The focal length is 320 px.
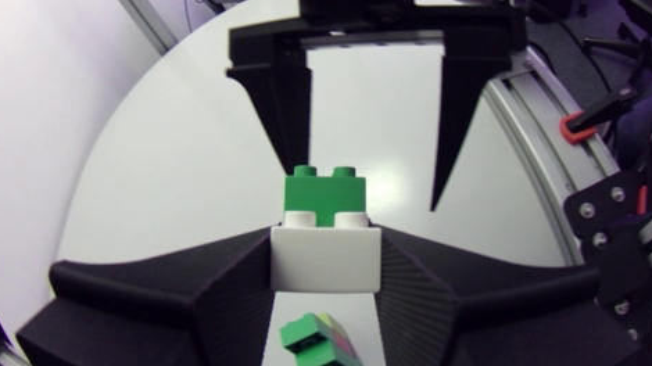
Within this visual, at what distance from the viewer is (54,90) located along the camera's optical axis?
58.5cm

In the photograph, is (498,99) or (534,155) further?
(498,99)

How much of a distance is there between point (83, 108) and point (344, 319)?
885 millimetres

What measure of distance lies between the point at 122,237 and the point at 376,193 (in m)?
0.42

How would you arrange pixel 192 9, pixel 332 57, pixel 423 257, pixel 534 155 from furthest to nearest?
1. pixel 192 9
2. pixel 332 57
3. pixel 534 155
4. pixel 423 257

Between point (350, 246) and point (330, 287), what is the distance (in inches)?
0.55

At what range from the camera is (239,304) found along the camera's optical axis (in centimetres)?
6.4

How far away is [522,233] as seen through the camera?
0.25 meters

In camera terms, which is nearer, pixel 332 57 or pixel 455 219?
pixel 455 219

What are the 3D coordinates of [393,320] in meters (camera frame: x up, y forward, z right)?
(-0.036, 0.075, 0.017)

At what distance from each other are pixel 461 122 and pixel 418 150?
0.725ft

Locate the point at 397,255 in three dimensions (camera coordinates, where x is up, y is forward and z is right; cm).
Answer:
(-1.8, 7.4, 1.7)

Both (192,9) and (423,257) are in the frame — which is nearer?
(423,257)

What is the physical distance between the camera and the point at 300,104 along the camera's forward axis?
0.17 meters

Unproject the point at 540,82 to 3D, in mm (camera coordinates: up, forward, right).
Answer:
(105, 281, 242)

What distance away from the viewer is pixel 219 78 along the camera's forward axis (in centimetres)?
57.9

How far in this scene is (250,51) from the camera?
0.15 m

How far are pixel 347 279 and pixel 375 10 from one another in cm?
10.8

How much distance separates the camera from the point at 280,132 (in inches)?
6.46

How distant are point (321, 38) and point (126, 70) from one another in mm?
1063

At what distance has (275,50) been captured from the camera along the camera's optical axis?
149mm

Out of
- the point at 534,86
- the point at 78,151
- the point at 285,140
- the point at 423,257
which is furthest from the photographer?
the point at 78,151

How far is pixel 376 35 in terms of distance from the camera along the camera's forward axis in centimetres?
14.0
